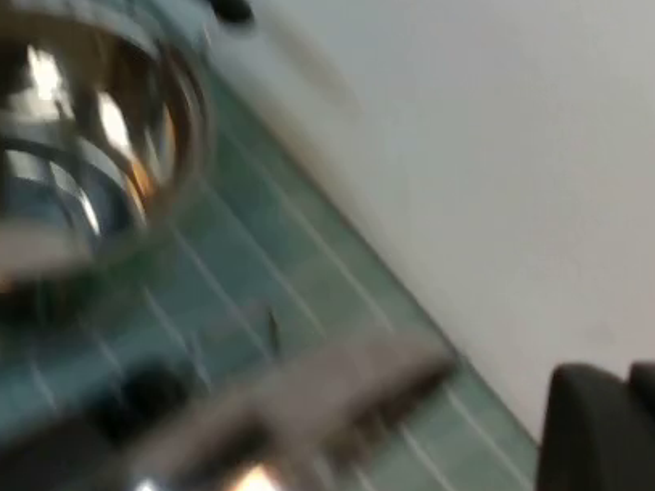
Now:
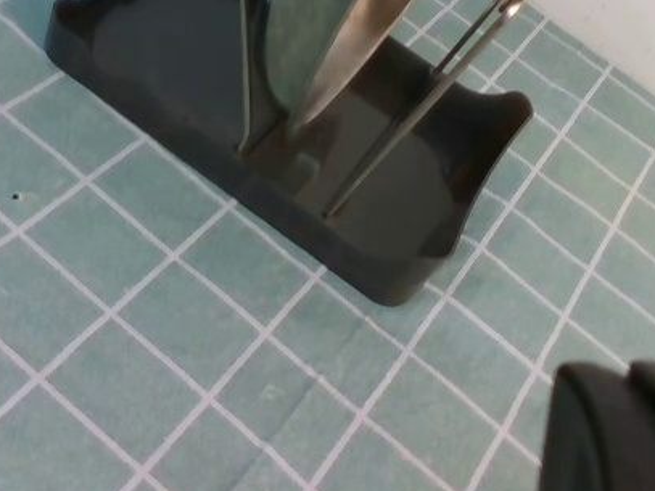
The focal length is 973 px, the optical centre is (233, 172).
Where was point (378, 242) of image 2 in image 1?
out of view
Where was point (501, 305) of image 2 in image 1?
out of view
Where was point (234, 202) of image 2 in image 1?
out of view
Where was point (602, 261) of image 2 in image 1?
out of view
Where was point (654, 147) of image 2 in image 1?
out of view
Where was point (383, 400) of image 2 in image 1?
out of view
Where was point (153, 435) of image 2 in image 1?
out of view
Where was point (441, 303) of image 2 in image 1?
out of view
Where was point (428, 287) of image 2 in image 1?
out of view
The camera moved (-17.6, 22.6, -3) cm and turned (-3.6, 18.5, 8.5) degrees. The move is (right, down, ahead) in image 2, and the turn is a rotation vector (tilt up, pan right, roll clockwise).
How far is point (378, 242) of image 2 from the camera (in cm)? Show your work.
Same point in image 1: out of view, so can't triangulate
Estimated depth ≈ 43.4 cm
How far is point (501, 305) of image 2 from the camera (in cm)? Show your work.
Same point in image 1: out of view, so can't triangulate
Estimated depth ≈ 43.5 cm
